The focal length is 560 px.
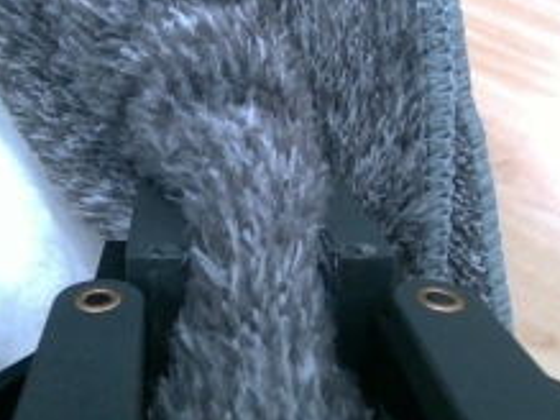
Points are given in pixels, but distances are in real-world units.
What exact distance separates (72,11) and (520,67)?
0.788 feet

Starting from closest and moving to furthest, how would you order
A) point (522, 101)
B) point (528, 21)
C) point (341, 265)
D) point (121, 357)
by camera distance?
point (121, 357) → point (341, 265) → point (522, 101) → point (528, 21)

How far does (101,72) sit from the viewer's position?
10.0 centimetres

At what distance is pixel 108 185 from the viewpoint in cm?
10.4

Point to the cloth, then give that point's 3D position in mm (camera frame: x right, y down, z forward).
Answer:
(251, 65), at (-5, -25, 95)

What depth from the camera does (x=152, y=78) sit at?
0.094m

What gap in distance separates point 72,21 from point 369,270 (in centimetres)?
7.3

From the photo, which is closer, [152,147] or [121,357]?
[121,357]

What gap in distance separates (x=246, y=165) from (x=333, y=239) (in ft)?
0.057

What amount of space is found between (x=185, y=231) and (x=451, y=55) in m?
0.058

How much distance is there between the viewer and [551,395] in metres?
0.061

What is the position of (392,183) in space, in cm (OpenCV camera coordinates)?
(2.1, -0.5, 11.1)

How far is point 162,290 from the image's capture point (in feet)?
0.258

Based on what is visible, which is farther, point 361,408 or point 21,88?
point 21,88

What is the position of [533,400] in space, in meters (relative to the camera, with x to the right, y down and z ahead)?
(0.025, 0.019, 0.060)

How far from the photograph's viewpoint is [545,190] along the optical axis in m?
0.247

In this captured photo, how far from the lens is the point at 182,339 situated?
0.077m

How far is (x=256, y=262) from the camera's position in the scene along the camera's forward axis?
0.081 meters
